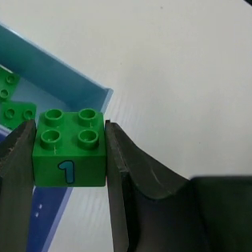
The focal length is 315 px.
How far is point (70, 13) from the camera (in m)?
0.362
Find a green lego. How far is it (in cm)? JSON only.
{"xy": [69, 156], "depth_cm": 12.9}
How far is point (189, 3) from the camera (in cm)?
45.7
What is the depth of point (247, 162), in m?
0.424
